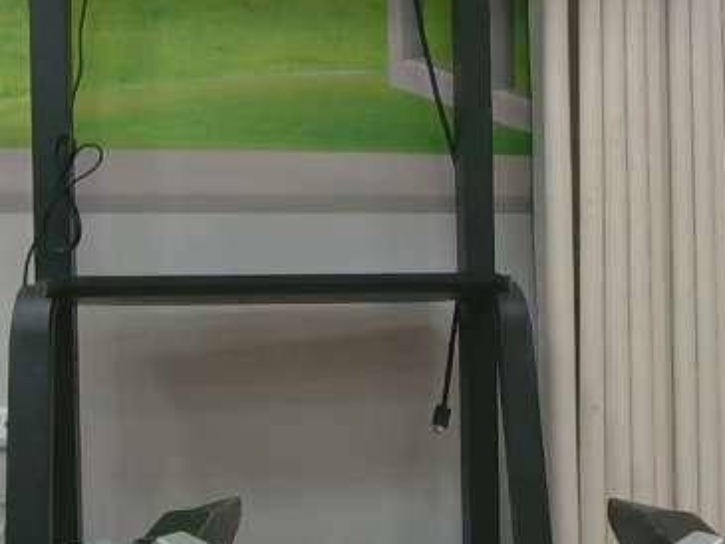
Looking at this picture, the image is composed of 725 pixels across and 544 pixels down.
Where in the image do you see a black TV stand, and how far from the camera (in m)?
[269, 290], 0.815 m

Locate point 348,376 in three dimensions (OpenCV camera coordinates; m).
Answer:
(-0.019, 0.150, 1.107)

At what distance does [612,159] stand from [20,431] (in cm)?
77.5

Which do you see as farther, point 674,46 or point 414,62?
point 414,62

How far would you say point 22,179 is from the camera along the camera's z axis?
1062 millimetres

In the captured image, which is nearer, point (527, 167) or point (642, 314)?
point (642, 314)

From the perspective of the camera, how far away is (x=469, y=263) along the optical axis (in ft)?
3.350

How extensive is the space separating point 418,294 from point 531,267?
33.6 cm

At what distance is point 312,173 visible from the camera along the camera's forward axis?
3.667 ft

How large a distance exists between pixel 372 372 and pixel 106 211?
42.8 centimetres

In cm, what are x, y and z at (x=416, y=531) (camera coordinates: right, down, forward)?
(7.9, 37.9, 110.7)

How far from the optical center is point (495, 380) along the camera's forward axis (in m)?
1.004

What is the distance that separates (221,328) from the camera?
42.77 inches

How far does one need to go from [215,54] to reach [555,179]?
1.629 ft

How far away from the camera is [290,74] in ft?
3.679

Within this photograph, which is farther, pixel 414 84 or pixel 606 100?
pixel 414 84

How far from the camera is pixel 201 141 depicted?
1.099m

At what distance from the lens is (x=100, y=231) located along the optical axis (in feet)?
3.529
